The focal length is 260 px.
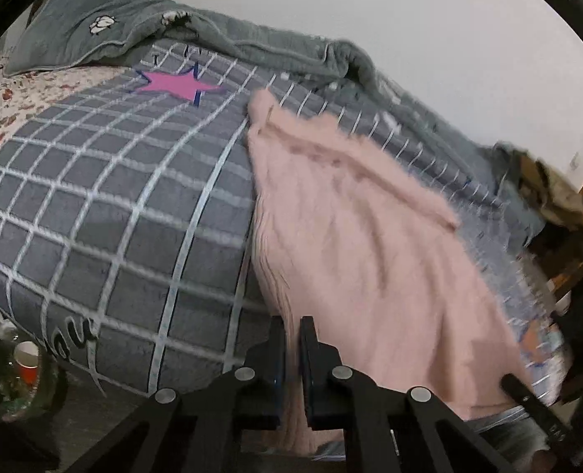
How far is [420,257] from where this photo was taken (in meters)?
0.235

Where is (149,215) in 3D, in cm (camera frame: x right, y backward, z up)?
(-9.5, -15.3, 1.6)

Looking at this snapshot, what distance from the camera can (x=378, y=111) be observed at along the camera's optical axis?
52.7 cm

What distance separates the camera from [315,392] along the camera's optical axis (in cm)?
6.7

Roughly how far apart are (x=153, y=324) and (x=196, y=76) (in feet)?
1.455

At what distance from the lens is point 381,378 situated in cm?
14.5

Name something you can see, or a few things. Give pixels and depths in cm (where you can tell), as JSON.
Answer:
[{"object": "grey blanket", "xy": [277, 49], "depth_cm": 45.1}, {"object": "grey checked quilt", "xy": [108, 202], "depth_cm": 14.3}, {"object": "grey pillow", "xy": [83, 25]}, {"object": "red-and-white cup", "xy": [27, 360]}, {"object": "pink fuzzy knit garment", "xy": [360, 236], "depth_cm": 21.5}]

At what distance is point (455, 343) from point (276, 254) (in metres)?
0.176

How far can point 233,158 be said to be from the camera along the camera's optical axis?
225 mm

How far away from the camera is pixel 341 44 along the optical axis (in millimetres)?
467

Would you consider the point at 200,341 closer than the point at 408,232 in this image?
Yes

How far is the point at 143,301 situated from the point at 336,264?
0.133 m

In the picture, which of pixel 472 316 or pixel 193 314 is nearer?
pixel 193 314

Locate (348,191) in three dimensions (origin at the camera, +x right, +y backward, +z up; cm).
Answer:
(5.9, -26.1, 4.8)

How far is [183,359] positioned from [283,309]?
6.5 centimetres

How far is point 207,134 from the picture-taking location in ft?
0.779

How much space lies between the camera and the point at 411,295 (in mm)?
198

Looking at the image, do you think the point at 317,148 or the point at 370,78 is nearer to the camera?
the point at 317,148
